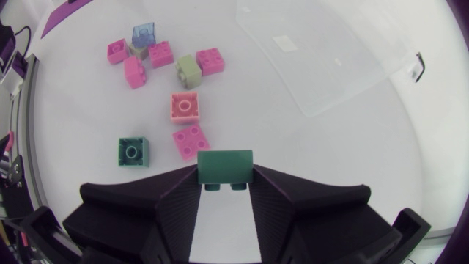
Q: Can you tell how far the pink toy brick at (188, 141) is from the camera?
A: Approximately 16.8 centimeters.
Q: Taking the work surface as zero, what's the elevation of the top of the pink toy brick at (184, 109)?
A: Approximately 2.3 centimeters.
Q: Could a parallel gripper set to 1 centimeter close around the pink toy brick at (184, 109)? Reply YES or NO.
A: NO.
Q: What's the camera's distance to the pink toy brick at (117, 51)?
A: Approximately 19.6 centimeters.
